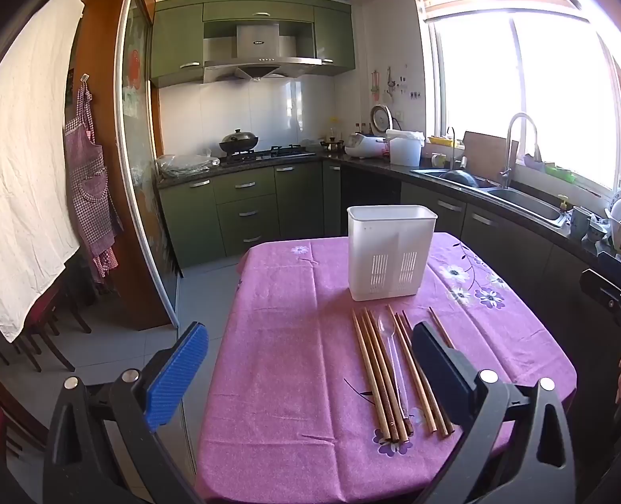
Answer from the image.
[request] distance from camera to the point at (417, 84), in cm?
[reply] Around 136.2 cm.
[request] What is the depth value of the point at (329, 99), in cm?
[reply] The camera is 218.4 cm from the point at (329, 99).
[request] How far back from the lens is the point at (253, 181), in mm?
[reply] That's 1719 mm.
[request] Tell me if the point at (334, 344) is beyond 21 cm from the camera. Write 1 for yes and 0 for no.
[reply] 1
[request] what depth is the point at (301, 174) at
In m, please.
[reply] Close to 1.849 m.
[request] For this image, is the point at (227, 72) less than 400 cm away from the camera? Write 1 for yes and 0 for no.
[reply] 1
